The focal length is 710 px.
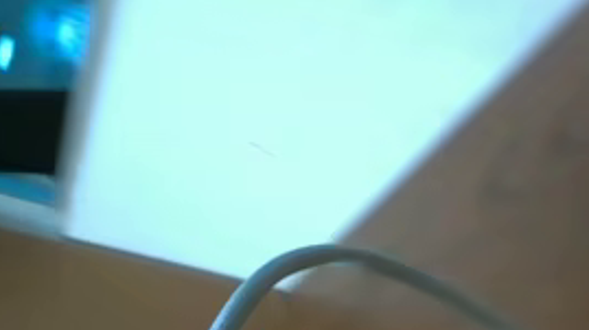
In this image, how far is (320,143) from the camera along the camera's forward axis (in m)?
0.790

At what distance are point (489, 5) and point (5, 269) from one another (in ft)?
2.371

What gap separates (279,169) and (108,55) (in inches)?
9.75

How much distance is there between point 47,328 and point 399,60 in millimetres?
608

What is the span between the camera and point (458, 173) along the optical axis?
2.337 feet

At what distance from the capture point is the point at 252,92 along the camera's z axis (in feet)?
2.388

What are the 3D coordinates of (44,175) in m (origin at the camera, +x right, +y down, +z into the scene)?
(-0.365, 0.016, 0.997)

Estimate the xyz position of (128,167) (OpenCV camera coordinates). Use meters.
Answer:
(-0.208, 0.003, 0.866)

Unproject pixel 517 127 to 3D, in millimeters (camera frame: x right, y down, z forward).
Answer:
(181, -31, 639)

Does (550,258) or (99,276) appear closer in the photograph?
(550,258)

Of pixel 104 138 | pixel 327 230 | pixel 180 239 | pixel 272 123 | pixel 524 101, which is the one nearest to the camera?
pixel 524 101

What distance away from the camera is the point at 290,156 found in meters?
0.814

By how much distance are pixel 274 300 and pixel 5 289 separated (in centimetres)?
40.5

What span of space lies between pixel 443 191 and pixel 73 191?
18.93 inches

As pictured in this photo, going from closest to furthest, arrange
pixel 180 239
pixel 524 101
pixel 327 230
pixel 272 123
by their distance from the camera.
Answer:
pixel 524 101
pixel 272 123
pixel 327 230
pixel 180 239

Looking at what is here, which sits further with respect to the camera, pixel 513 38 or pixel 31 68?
pixel 31 68

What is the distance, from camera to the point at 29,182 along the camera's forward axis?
3.353 ft

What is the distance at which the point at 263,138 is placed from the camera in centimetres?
79.1

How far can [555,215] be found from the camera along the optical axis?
562 mm

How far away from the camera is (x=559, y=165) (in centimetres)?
57.6

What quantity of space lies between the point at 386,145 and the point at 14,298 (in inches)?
21.89

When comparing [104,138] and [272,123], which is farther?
[104,138]

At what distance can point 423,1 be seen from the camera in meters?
0.617
